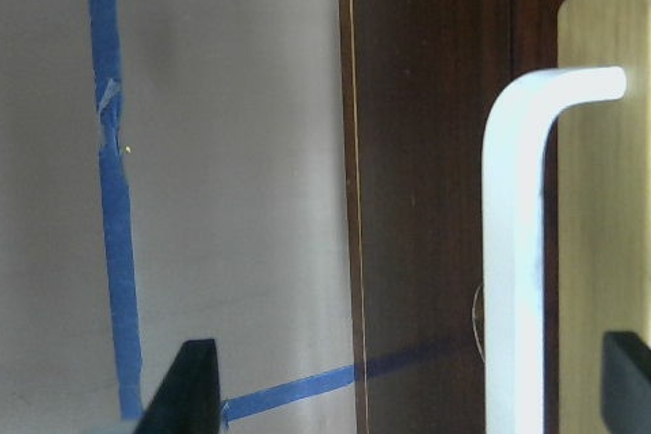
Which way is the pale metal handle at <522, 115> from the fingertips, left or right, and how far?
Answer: 2.4 cm to the right.
